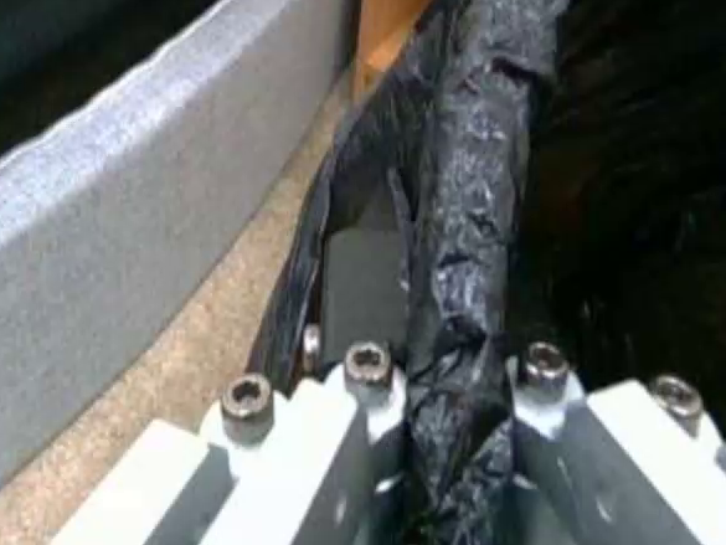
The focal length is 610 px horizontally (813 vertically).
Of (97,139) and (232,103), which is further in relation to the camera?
(232,103)

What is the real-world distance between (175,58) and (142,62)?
2.6cm

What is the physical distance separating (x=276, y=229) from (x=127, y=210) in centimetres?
20.9

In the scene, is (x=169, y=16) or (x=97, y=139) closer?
(x=97, y=139)

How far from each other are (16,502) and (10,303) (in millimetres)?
136

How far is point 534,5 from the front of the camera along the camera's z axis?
4.42 inches

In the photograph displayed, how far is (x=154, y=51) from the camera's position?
1.553ft

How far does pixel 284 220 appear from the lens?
652 millimetres

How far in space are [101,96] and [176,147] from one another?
0.206 feet

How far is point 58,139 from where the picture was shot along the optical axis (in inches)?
16.17

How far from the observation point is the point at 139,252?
48.4cm

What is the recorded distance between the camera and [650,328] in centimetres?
23.3

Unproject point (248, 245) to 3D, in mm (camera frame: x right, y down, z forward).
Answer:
(-118, -22, 623)

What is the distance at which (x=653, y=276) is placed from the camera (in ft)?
0.757

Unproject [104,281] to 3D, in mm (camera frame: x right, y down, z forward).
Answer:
(-198, 4, 461)

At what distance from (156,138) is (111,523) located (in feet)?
1.349

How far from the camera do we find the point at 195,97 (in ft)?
1.551

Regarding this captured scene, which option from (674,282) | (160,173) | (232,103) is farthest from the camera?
(232,103)

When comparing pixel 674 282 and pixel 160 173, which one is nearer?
pixel 674 282

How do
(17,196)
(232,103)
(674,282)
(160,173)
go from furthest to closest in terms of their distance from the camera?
(232,103) > (160,173) > (17,196) > (674,282)

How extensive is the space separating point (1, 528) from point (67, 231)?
18.0 cm

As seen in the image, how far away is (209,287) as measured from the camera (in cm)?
58.7

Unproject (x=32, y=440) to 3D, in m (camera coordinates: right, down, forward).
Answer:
(-0.255, 0.096, 0.468)
